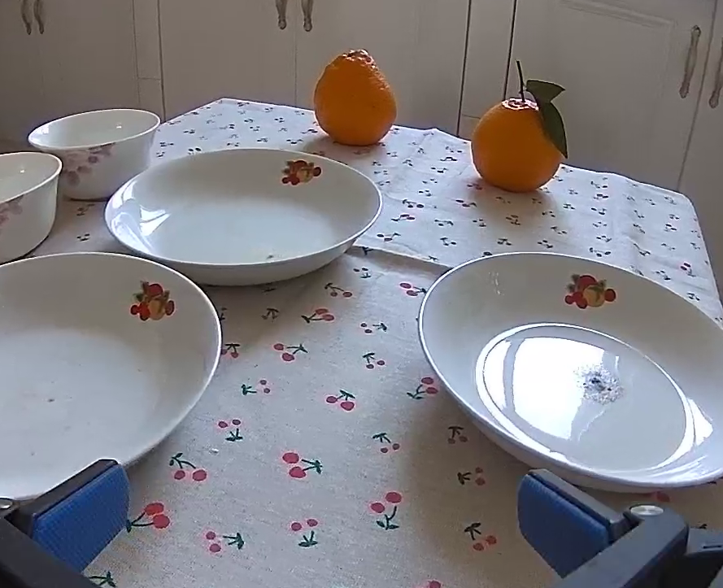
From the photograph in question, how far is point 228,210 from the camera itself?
435mm

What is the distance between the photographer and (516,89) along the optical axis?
3.635 feet

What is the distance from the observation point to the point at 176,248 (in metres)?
0.386

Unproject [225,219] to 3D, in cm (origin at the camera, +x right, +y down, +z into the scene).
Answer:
(-9.7, -5.4, 42.6)

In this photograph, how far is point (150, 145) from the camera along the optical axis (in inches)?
17.44

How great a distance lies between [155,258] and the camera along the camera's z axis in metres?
0.318

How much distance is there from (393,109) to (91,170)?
0.291m

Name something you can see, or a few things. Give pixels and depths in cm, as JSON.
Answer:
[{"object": "bench", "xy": [312, 422], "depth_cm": 26.3}]

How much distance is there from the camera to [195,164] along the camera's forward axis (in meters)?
0.438

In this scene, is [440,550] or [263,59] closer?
[440,550]

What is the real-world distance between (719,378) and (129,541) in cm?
28.7

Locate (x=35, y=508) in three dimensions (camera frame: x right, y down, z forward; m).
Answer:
(-0.056, 0.037, 0.089)

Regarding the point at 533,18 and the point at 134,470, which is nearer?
the point at 134,470

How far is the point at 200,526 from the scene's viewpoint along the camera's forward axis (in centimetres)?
20.9

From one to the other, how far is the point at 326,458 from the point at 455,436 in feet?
0.193

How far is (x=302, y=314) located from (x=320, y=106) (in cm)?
30.7

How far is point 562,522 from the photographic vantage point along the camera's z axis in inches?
4.14

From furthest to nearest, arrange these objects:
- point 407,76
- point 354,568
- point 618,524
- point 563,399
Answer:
1. point 407,76
2. point 563,399
3. point 354,568
4. point 618,524
